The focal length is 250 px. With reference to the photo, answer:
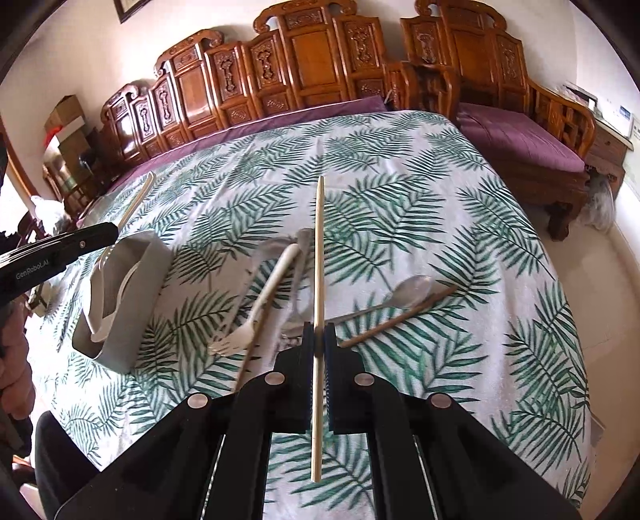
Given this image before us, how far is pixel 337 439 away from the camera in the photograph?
15.8cm

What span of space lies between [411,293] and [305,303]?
103 mm

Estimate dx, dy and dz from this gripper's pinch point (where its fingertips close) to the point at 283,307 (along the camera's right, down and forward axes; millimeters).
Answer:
(-36, 1, 114)

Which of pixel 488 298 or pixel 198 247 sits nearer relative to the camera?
pixel 488 298

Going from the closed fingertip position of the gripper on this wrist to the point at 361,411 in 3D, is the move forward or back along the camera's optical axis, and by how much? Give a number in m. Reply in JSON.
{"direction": "back", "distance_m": 0.059}

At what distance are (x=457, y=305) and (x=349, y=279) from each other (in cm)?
11.1

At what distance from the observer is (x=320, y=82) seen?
3.107 feet

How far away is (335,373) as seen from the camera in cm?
8.5

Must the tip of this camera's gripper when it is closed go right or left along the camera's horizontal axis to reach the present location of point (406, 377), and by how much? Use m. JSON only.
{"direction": "right", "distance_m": 0.070}

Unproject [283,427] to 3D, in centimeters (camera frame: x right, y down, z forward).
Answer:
(-1.1, 4.9, 6.6)

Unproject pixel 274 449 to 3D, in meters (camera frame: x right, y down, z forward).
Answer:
(-0.036, 0.146, 0.160)

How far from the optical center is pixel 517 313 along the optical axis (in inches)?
7.13

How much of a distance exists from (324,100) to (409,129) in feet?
2.600

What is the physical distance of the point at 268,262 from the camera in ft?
0.938

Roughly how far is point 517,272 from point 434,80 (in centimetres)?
73.6

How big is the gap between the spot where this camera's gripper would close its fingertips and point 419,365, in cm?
10.7

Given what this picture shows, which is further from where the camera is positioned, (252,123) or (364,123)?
(252,123)

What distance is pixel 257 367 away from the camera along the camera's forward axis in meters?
0.210

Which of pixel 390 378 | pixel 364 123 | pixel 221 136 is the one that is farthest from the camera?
pixel 221 136

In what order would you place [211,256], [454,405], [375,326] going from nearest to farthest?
[454,405] → [375,326] → [211,256]

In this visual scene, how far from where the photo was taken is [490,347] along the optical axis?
0.172 meters

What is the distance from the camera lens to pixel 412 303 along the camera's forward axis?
0.707 feet

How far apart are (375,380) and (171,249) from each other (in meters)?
0.386

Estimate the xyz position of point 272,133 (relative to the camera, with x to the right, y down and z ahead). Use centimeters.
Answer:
(-11.9, -35.5, 56.5)

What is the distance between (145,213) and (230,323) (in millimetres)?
446

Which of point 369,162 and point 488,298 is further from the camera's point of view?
point 369,162

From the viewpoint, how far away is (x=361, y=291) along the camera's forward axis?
237 mm
